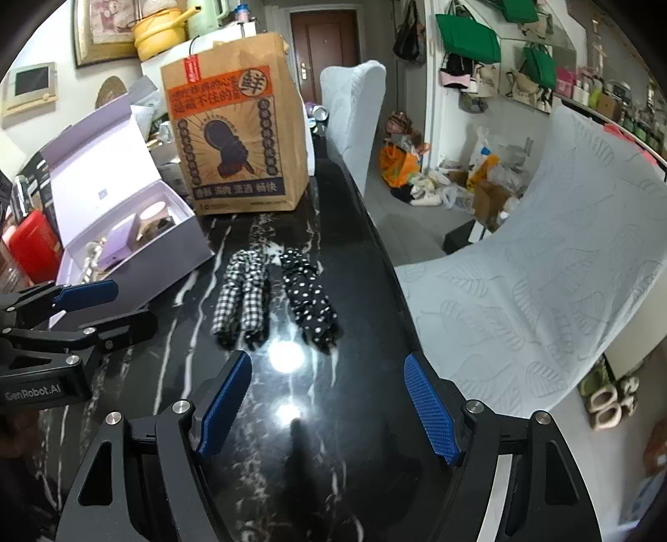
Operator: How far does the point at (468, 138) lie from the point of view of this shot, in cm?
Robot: roughly 154.5cm
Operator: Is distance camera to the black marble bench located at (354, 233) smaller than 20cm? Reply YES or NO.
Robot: NO
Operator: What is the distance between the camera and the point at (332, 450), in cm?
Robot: roughly 13.9cm
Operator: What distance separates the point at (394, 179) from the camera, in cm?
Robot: roughly 175.2cm
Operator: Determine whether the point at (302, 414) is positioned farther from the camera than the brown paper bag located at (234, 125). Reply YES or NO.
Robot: NO
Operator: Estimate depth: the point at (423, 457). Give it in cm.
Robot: roughly 12.9cm
